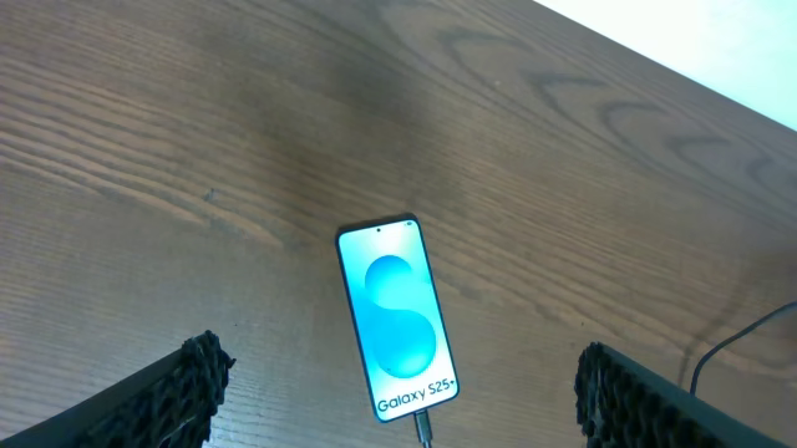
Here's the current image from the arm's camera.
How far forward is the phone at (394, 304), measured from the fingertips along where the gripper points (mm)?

202 millimeters along the approach axis.

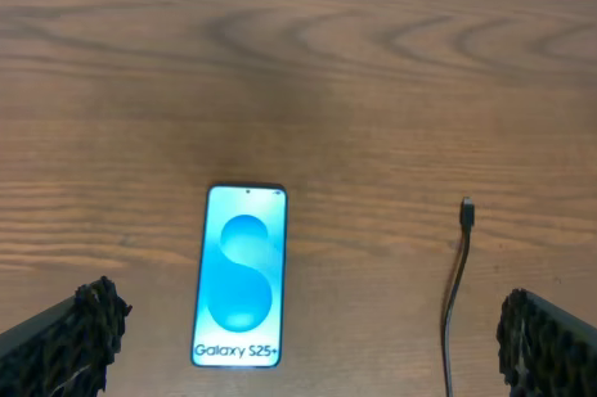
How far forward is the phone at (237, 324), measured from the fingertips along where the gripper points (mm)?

188 millimeters along the approach axis.

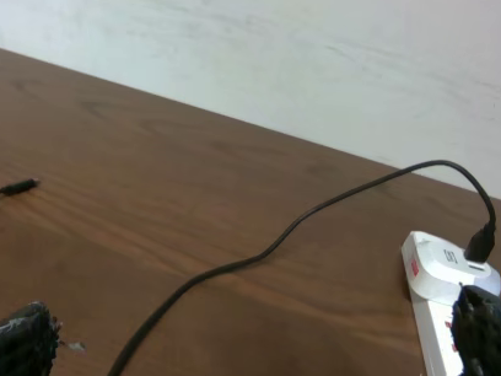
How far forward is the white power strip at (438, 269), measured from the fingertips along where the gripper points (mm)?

195 millimeters along the approach axis.

